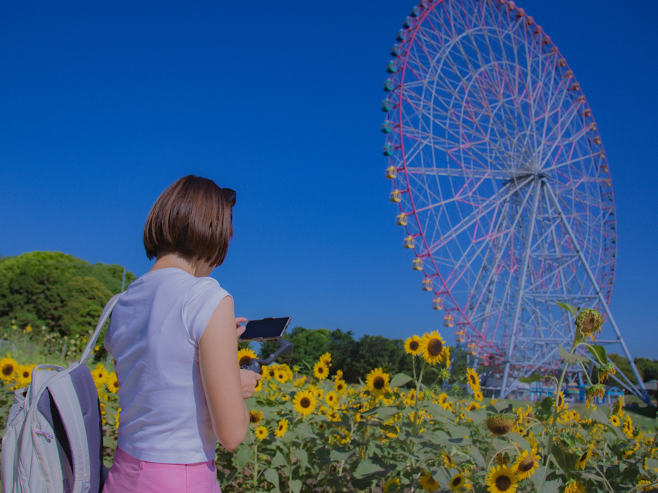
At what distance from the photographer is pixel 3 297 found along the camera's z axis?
2336 centimetres

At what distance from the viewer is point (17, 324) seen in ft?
63.5

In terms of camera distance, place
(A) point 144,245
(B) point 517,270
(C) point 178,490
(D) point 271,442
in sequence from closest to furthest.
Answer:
(C) point 178,490, (A) point 144,245, (D) point 271,442, (B) point 517,270

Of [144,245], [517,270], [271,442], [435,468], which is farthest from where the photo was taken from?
[517,270]

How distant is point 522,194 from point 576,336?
15.2 m

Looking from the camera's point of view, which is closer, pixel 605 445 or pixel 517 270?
pixel 605 445

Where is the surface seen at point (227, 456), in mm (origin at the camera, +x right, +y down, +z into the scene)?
(-477, 989, 2234)

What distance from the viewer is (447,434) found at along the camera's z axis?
5.82 ft

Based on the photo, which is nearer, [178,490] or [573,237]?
[178,490]

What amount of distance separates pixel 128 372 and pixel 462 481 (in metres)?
1.16

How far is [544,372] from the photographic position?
16734 millimetres

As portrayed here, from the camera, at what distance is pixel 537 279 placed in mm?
15632

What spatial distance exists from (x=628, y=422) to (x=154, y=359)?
10.5 ft

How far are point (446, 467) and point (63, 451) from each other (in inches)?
50.2

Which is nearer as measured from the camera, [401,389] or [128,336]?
[128,336]

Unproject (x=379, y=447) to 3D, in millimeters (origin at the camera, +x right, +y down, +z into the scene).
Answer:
(222, 886, 2109)

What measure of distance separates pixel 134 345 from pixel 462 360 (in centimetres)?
1498

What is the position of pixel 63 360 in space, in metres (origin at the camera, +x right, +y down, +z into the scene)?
(-4.87, 2.09, 8.62)

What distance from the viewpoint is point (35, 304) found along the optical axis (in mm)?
22965

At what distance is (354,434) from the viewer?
2.45m

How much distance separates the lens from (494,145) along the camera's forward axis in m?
14.6

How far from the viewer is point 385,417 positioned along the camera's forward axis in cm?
216

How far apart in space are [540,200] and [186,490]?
53.6 feet
